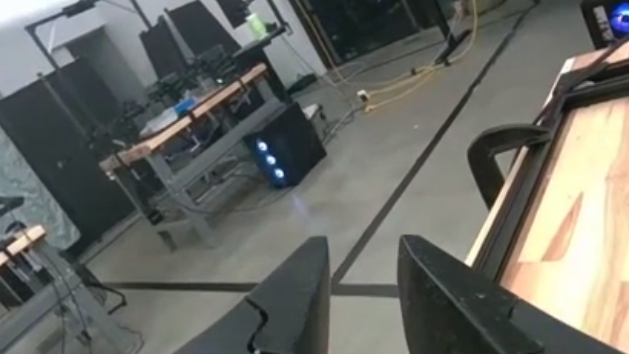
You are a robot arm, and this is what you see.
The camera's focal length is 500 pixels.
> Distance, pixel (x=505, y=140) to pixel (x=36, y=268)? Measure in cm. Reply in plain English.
The direct distance between pixel (x=505, y=140) and pixel (x=36, y=268) works out to 299.2 centimeters.
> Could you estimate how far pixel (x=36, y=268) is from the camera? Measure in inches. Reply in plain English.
The depth of pixel (x=36, y=268) is 113.4 inches.
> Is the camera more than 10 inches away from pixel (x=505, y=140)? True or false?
true
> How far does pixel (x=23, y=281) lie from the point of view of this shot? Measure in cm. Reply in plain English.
The range from the camera to pixel (x=23, y=281) is 294.4 centimeters.
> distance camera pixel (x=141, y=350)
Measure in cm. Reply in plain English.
Relative to the camera, pixel (x=141, y=350) sits at a depth of 270.3 centimeters.
